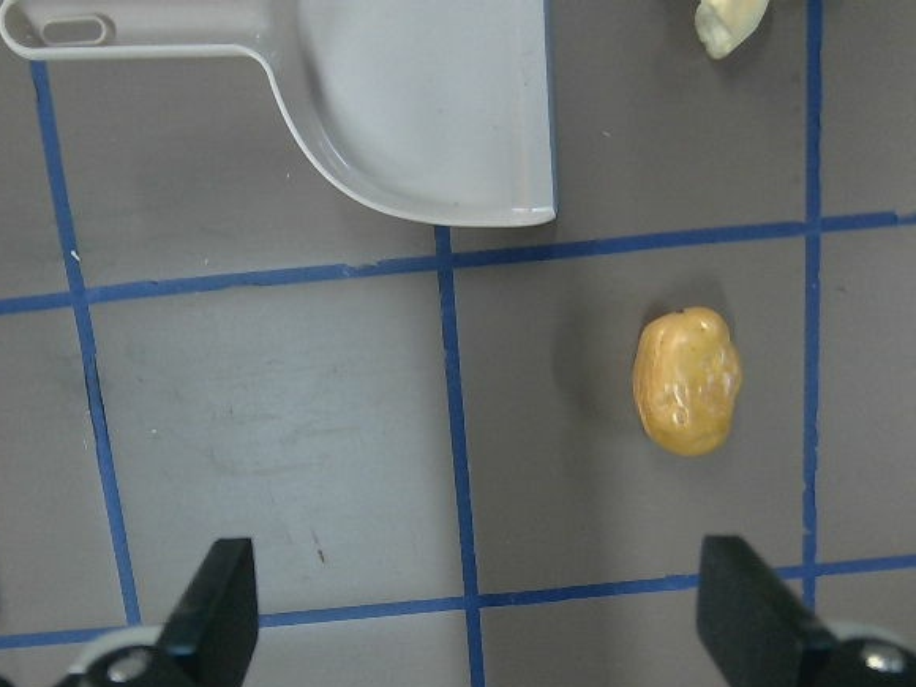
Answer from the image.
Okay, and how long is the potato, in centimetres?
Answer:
9.0 cm
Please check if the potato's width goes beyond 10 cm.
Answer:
no
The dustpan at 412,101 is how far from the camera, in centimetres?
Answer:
45.3 cm
